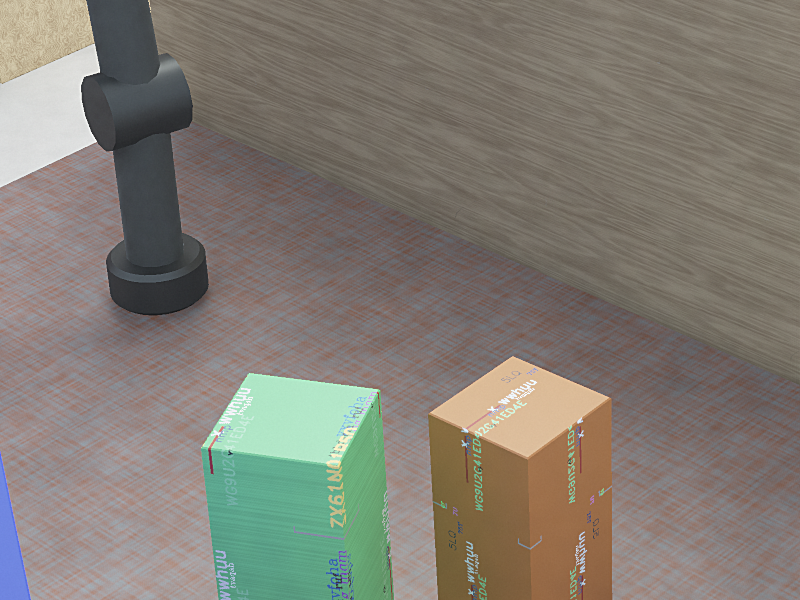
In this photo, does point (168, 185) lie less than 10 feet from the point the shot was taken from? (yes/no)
yes
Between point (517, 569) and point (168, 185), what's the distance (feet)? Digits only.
1.8
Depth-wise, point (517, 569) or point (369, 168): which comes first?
point (517, 569)
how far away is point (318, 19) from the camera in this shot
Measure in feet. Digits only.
6.0
